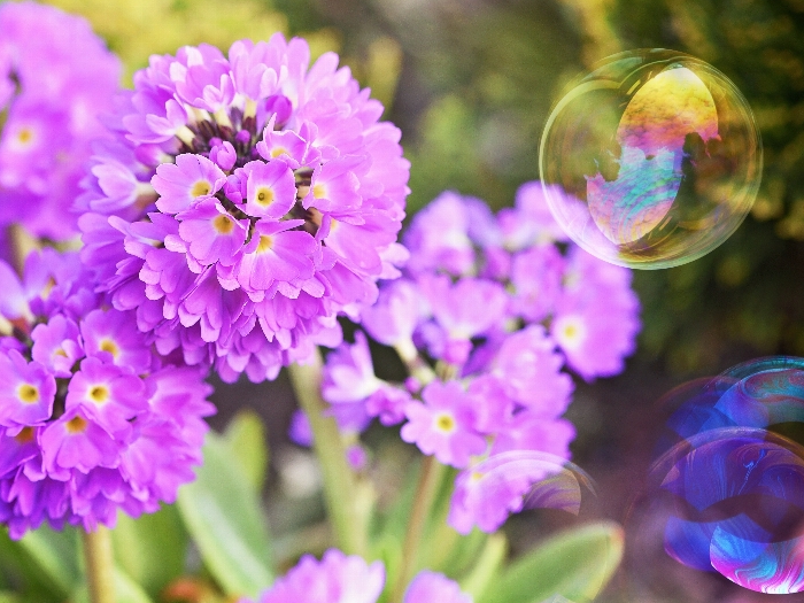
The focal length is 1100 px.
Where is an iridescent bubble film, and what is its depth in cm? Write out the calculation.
Pixel: (650, 160)
Edges: (551, 208), (749, 109)
Apparent size = √((749 − 551)² + (208 − 109)²) = 221 px
True size ≈ 5.3 cm
Depth = focal length × true size ÷ apparent size = 1100 × 5.3 ÷ 221 = 26.4 cm
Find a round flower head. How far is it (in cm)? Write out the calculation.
Pixel: (244, 205)
Edges: (185, 360), (306, 43)
Apparent size = √((306 − 185)² + (360 − 43)²) = 339 px
True size ≈ 6.0 cm
Depth = focal length × true size ÷ apparent size = 1100 × 6.0 ÷ 339 = 19.5 cm
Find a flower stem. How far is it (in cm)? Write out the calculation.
Pixel: (333, 465)
Edges: (301, 364), (363, 555)
Apparent size = √((363 − 301)² + (555 − 364)²) = 201 px
True size ≈ 4.7 cm
Depth = focal length × true size ÷ apparent size = 1100 × 4.7 ÷ 201 = 25.7 cm
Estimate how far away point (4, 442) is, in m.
0.200
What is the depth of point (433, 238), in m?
0.248
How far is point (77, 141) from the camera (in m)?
0.260
